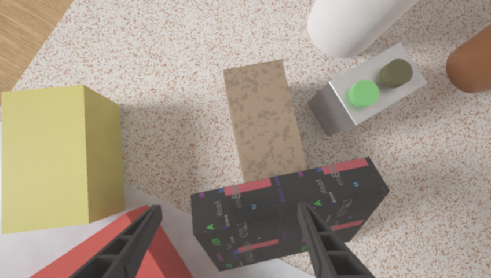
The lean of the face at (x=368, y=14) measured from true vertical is 0°.
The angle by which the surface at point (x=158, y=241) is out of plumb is 0°.
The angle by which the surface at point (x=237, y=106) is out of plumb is 90°.
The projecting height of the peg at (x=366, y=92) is 0.7cm.
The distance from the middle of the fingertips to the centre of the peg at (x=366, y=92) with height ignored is 11.9cm.
